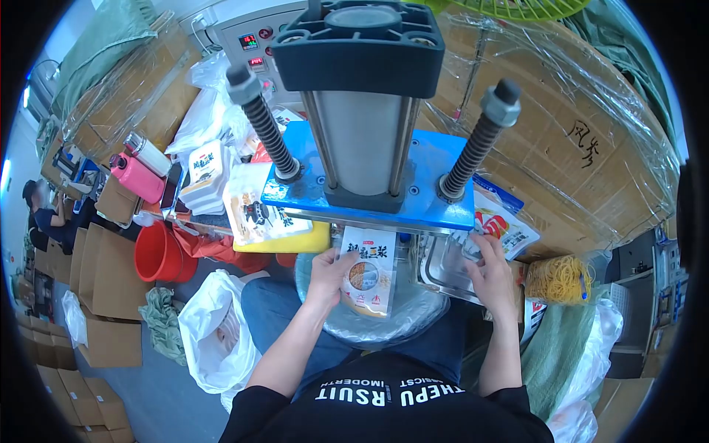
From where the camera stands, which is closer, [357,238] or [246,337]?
[357,238]

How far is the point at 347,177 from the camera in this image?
187 mm

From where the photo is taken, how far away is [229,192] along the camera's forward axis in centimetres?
40.0

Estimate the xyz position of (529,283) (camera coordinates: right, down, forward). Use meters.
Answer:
(0.336, 0.122, 0.310)

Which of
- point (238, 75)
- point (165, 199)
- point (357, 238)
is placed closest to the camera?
point (238, 75)

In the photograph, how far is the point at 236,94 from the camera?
0.128 metres

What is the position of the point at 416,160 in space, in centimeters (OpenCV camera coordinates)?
(7.5, -6.4, 24.1)

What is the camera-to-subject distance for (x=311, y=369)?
41.2cm

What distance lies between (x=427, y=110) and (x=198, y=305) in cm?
89.9

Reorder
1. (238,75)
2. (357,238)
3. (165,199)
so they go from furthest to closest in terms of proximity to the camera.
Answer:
(165,199), (357,238), (238,75)

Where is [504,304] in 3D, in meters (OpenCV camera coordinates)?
(0.231, 0.129, 0.261)

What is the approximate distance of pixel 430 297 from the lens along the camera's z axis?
1.616 ft

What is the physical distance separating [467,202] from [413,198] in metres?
0.060

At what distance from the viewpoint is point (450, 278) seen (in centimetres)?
40.9

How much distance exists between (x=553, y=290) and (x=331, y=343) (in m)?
0.475

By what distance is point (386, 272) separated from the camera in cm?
36.8

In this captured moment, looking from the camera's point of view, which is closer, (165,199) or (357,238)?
(357,238)

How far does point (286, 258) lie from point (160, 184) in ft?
1.669

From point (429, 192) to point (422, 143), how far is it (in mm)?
65

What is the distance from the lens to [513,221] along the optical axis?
0.306 m

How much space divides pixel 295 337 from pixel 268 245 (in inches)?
7.67

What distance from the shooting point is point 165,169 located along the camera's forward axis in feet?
1.847

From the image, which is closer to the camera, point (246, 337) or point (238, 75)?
point (238, 75)
